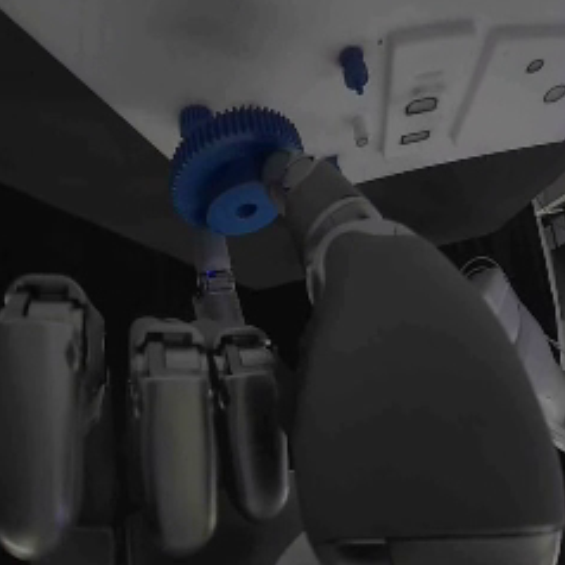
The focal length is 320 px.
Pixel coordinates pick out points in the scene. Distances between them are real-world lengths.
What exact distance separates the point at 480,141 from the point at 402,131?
9.8 cm

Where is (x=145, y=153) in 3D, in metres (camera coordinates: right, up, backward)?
(-0.100, 0.076, -0.214)

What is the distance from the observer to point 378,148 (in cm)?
25.9

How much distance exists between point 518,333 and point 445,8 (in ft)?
1.232

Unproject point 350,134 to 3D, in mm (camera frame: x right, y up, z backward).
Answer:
(53, 93, -235)

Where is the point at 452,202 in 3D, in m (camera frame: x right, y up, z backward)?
(0.241, 0.091, -0.409)

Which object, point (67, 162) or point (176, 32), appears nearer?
point (176, 32)

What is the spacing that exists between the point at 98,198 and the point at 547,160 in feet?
1.653

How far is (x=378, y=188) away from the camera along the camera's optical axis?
33.7 centimetres

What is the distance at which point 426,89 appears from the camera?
7.18 inches

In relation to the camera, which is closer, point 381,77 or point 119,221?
point 381,77

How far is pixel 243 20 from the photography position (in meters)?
0.133

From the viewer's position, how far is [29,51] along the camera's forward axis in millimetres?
113

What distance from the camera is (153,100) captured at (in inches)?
6.59

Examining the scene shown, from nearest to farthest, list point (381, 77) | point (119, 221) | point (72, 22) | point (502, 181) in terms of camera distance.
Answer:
point (72, 22) → point (381, 77) → point (119, 221) → point (502, 181)

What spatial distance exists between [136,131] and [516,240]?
1.555m

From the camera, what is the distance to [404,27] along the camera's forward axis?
14.5cm

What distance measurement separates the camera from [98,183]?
234mm

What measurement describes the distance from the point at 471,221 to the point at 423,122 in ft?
1.232

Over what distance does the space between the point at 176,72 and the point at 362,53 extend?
10.3 cm

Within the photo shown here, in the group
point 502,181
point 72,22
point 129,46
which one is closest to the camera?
point 72,22

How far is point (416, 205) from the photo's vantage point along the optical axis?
1.325 ft

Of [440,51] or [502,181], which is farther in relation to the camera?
[502,181]
